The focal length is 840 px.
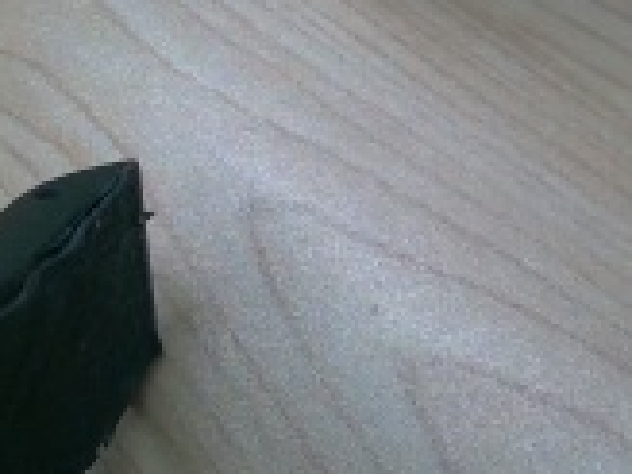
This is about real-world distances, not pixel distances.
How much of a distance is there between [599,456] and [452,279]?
2.6 centimetres

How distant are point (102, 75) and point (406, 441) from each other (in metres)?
0.066

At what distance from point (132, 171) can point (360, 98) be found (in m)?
0.039

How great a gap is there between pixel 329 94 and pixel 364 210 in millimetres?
18

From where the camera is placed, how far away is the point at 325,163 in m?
0.111

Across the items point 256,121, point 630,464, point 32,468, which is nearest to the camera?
point 32,468

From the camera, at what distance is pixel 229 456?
0.099 meters

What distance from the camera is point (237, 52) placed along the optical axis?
12.0 centimetres

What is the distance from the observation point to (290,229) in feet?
0.355

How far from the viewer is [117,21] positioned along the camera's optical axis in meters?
0.125

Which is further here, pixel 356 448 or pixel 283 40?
pixel 283 40

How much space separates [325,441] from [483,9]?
6.4 cm

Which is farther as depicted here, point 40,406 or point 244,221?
point 244,221

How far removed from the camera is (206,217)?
111 mm

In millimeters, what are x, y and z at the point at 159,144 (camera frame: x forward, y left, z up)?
(116, 21, 13)

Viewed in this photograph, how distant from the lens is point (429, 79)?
114mm

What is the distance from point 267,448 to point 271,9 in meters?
0.062

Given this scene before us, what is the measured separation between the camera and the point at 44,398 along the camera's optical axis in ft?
0.234

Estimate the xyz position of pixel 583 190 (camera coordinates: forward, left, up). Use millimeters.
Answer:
(105, -35, 6)

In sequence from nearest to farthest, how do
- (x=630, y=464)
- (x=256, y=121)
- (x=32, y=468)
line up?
(x=32, y=468)
(x=630, y=464)
(x=256, y=121)

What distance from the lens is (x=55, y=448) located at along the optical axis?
7.4 centimetres

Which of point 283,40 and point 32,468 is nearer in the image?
point 32,468

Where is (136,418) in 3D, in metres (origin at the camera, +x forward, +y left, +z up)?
(0.102, 0.020, -0.020)
